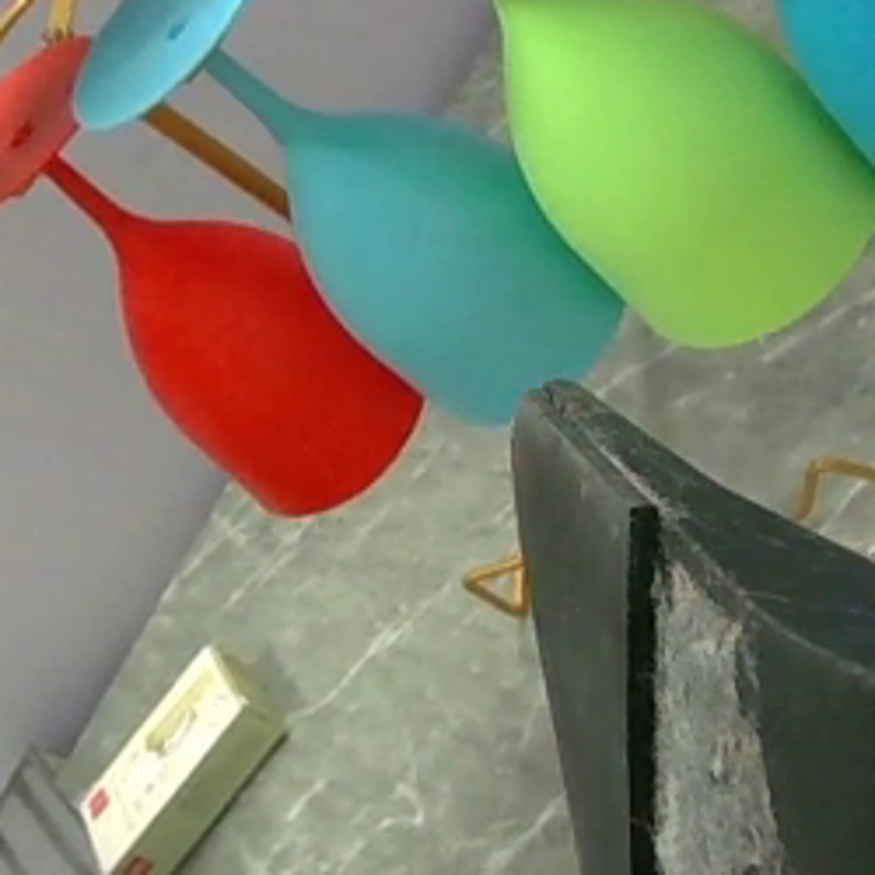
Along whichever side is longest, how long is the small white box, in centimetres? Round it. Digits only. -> 12
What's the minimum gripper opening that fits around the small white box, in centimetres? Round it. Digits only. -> 6
